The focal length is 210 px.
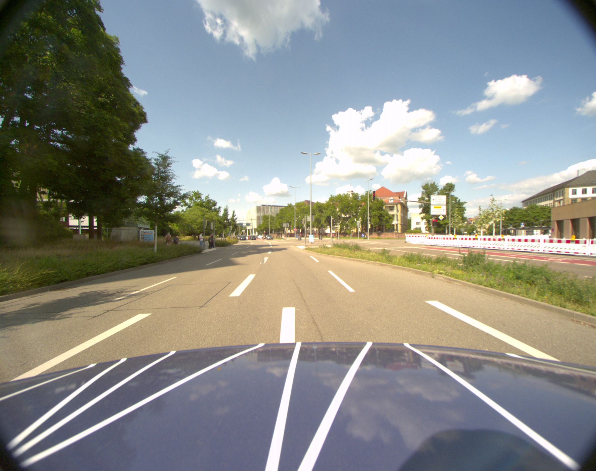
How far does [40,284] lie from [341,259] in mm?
11983

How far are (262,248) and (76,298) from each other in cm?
1831

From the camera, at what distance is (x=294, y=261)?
40.7 ft

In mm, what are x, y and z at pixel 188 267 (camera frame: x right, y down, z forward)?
(-6111, 1610, 11517)

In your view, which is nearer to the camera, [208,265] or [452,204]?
[208,265]

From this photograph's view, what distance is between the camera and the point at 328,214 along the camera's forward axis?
234ft

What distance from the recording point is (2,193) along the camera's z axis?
10.7m

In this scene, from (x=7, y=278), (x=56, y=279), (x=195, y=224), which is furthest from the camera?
(x=195, y=224)

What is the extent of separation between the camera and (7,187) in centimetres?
1014

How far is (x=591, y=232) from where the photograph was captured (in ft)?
67.9

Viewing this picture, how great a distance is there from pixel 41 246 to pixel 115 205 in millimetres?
7499

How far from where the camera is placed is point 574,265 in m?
9.79

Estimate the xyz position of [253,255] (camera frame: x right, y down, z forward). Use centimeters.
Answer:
(-376, 142, 1710)

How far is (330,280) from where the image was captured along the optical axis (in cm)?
727

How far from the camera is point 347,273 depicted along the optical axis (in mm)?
8307

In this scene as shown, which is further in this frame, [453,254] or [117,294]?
[453,254]

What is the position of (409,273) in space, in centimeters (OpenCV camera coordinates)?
(407, 132, 771)

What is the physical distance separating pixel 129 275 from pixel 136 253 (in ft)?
7.79

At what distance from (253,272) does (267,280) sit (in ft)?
6.58

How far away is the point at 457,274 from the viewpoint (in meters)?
7.03

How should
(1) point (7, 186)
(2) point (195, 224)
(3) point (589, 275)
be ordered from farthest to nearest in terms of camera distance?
(2) point (195, 224) → (1) point (7, 186) → (3) point (589, 275)

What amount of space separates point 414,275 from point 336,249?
37.0 ft

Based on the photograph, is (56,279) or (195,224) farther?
(195,224)
